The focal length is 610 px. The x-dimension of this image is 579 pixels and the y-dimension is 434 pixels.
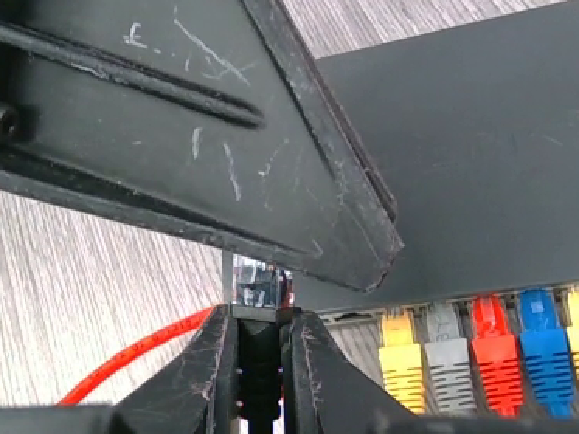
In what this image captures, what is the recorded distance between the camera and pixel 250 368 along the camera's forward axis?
0.125m

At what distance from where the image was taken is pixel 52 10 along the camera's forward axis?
0.105 meters

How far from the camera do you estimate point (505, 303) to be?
0.638ft

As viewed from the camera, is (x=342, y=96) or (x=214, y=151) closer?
(x=214, y=151)

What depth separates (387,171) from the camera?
0.692 feet

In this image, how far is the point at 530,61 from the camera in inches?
8.21

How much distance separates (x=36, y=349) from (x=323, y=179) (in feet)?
0.707

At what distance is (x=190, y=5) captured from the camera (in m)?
0.105

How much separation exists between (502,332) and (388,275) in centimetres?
3.9

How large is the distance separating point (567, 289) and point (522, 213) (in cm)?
2.7

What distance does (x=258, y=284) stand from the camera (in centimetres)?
12.9

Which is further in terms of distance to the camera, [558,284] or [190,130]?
[558,284]

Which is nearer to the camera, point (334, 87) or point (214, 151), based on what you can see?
point (214, 151)

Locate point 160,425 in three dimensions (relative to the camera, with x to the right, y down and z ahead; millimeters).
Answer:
(-17, 27, 77)

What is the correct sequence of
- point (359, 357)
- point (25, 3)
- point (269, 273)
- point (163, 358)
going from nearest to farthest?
point (25, 3), point (269, 273), point (359, 357), point (163, 358)

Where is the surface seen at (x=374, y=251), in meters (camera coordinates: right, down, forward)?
(0.016, 0.007, 0.113)

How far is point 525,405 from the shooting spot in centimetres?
19.2

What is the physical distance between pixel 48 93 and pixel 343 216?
0.057 metres

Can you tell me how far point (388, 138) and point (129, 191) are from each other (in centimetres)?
12.4

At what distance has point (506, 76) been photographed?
0.209 metres

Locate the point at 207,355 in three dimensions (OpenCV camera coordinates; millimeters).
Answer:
(-15, 25, 109)

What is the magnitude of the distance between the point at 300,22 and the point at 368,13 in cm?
3.2

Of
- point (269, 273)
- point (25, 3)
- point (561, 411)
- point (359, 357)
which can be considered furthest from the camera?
point (359, 357)
